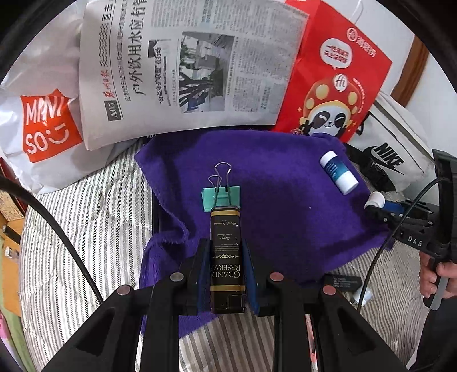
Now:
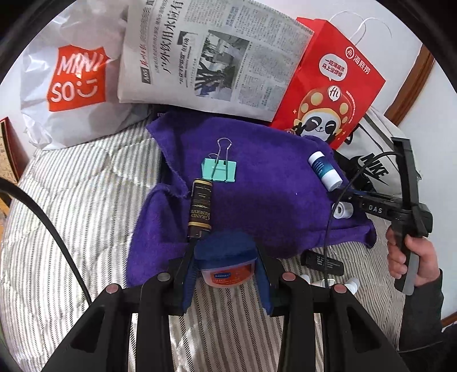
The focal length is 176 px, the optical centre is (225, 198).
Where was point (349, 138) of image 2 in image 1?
[360, 128]
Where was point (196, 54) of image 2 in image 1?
[173, 64]
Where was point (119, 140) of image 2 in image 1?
[110, 173]
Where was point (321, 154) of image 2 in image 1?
[334, 155]
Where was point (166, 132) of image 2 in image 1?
[155, 163]
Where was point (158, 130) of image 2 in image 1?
[146, 160]
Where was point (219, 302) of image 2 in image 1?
[234, 340]
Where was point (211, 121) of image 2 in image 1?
[206, 137]
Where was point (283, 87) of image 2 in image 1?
[283, 84]
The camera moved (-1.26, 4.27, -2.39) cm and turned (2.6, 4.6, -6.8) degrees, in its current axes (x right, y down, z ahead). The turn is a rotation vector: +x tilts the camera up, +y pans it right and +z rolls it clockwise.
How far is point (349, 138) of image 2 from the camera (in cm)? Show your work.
In image 1: (360, 128)
Lens distortion: too large to triangulate
Estimated depth ≈ 35.2 cm
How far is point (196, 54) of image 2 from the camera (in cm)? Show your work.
In image 1: (173, 64)
Lens distortion: too large to triangulate
Estimated depth ≈ 17.1 cm
